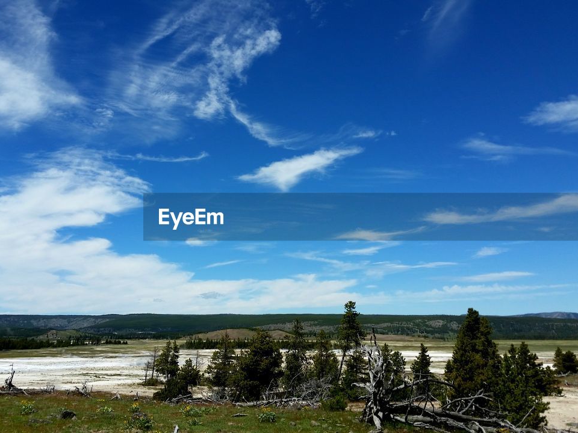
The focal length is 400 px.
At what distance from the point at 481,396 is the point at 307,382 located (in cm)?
3082

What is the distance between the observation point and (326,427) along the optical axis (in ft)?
71.0

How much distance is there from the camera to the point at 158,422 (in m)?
23.1

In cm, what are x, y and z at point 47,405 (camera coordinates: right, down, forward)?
(-1907, 1498, 2995)

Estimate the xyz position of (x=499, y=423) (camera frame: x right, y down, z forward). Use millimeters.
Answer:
(10360, 10340, 20633)

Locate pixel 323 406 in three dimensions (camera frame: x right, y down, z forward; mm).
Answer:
(2445, 14061, 29435)

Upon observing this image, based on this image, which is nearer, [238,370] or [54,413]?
[54,413]

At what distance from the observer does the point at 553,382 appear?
2367 inches

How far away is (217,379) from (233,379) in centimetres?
765

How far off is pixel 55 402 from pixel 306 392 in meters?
23.1

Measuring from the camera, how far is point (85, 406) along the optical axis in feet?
99.3

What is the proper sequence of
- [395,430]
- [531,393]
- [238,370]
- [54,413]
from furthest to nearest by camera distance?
[238,370]
[531,393]
[54,413]
[395,430]

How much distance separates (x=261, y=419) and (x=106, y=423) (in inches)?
358

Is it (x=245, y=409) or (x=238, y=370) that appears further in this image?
(x=238, y=370)

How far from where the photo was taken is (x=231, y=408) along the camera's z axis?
32.0 metres

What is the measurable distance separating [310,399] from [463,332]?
21.9 m

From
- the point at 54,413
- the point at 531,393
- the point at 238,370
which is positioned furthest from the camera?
the point at 238,370

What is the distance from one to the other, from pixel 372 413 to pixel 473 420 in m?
5.00

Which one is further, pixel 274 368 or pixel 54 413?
pixel 274 368

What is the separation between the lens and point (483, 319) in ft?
154

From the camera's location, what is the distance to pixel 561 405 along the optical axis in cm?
5906

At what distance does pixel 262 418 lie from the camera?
24.1 m

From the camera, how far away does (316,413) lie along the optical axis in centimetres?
2642
